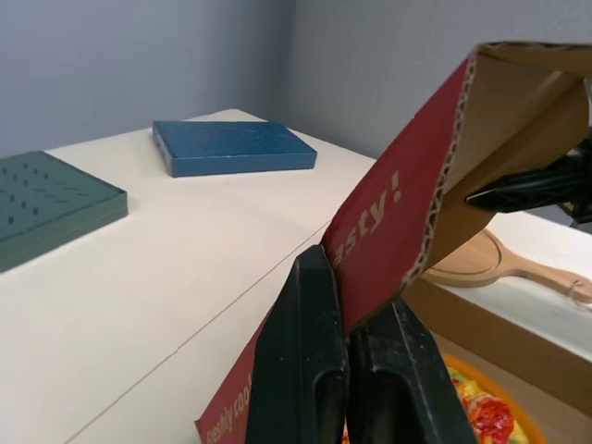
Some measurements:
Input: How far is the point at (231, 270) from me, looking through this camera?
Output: roughly 37.4 cm
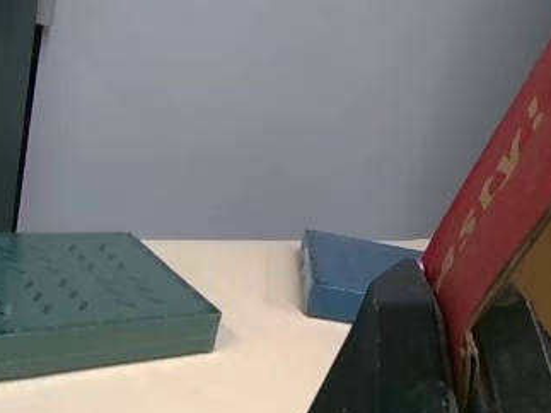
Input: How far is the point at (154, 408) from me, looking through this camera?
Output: roughly 39.8 cm
